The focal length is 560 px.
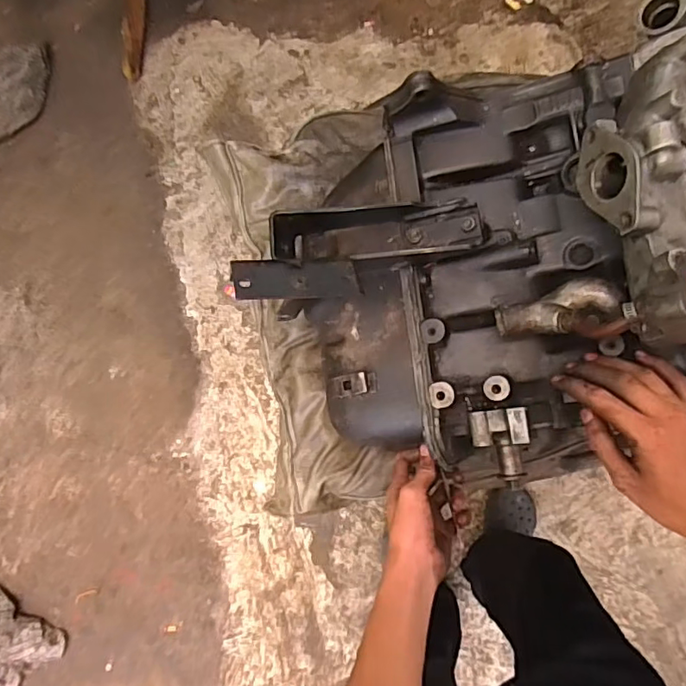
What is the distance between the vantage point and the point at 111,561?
120.2 centimetres

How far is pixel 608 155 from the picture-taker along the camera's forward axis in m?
0.414

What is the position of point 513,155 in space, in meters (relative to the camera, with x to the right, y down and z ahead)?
(0.170, -0.187, 0.552)

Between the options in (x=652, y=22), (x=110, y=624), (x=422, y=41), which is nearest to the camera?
(x=652, y=22)

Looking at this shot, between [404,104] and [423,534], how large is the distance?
40.4 centimetres

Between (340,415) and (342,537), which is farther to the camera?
(342,537)

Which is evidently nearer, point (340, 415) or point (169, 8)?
point (340, 415)

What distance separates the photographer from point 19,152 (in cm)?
134.9

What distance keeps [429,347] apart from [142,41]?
1.233 metres

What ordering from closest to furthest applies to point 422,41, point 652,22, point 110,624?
1. point 652,22
2. point 110,624
3. point 422,41

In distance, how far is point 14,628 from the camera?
3.748ft

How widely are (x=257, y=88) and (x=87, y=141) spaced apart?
445 mm

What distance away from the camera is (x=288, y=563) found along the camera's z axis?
3.994 feet

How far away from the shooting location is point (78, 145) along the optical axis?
53.49 inches

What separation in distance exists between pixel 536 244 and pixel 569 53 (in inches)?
40.35

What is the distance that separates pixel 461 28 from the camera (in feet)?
4.305

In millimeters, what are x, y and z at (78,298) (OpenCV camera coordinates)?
(-625, -106, 1300)

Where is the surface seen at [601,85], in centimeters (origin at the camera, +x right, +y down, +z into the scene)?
(23.6, -23.6, 50.6)

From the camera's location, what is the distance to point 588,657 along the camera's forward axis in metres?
0.571

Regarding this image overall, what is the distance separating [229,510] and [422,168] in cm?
91.5

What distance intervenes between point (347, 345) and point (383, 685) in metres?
0.301

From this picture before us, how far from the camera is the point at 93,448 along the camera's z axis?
123.5 centimetres
